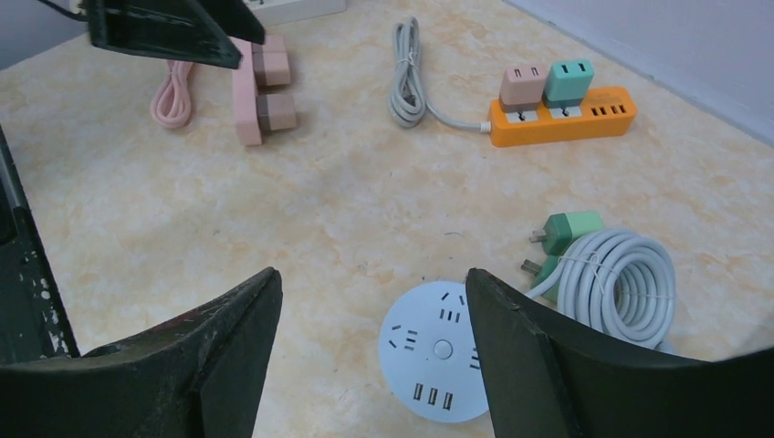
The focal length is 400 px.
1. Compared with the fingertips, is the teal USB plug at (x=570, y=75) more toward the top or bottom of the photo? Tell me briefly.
The teal USB plug at (x=570, y=75) is nearer the top of the photo than the fingertips.
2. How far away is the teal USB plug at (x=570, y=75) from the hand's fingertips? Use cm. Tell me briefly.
Looks like 36.8 centimeters.
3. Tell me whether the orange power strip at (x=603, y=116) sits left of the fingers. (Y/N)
N
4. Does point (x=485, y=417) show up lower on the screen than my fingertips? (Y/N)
Y.
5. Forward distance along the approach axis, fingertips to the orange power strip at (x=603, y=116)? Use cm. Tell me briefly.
28.8 centimeters more.
